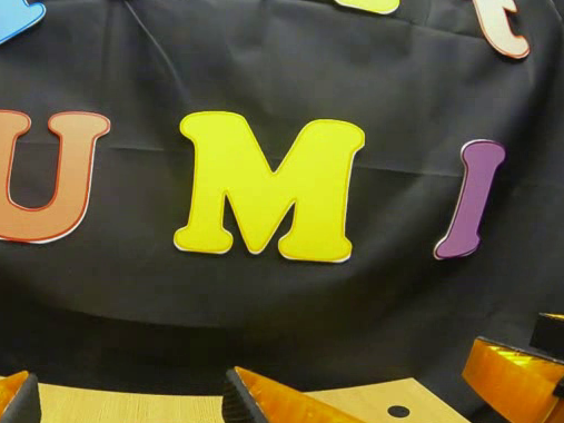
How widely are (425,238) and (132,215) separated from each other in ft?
2.02

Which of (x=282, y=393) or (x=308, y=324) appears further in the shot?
(x=308, y=324)

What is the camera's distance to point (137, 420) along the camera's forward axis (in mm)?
494

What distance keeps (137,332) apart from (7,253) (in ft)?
1.02

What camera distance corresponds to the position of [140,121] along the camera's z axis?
1.990ft

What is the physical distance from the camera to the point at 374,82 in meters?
0.72

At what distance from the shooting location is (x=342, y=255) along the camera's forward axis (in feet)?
2.36

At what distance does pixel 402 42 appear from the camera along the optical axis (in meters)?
0.75

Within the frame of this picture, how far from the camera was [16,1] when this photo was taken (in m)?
0.49

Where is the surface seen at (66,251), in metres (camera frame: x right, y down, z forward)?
(-0.386, 0.084, 0.555)

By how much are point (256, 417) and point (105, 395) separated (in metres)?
0.63

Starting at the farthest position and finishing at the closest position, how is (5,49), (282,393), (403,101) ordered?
(403,101)
(5,49)
(282,393)

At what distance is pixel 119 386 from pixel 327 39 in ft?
3.06

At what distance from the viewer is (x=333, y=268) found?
721mm

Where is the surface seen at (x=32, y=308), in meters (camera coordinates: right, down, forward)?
(-0.459, 0.221, 0.533)

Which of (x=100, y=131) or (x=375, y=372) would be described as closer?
(x=100, y=131)

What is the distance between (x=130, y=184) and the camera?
1.966 feet

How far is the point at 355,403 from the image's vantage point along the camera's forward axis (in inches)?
26.67

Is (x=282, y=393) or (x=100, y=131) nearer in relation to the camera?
(x=282, y=393)

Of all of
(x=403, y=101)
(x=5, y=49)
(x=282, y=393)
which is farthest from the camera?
(x=403, y=101)

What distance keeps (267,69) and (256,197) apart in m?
0.28

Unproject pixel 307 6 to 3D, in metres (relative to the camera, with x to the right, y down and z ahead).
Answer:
(0.106, -0.490, 0.663)

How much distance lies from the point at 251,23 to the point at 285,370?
2.694 feet
